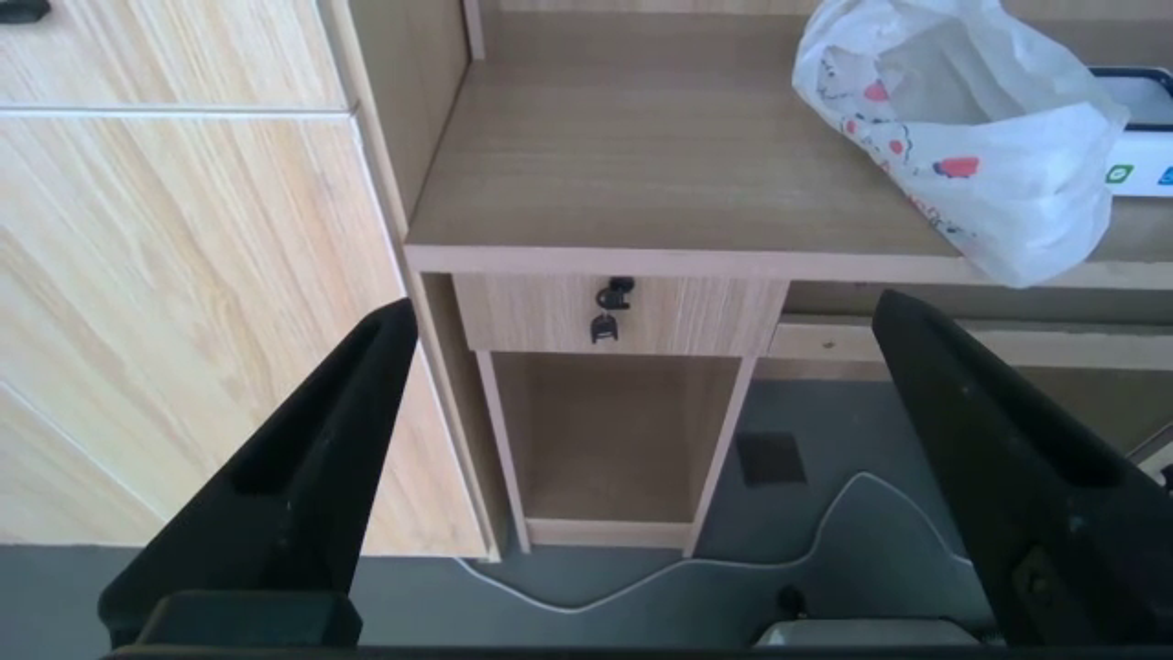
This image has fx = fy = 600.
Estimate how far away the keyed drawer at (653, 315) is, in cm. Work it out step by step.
Actual size ≈ 29.0 cm
Edges: (462, 312), (775, 317)
Size in pixels = √((775 − 462)² + (317 − 312)²) = 313 px
Depth = focal length × actual size / size in pixels = 600 × 29.0 / 313 = 55.6 cm
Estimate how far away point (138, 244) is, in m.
0.492
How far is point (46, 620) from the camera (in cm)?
99.8
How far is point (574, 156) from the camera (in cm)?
55.8
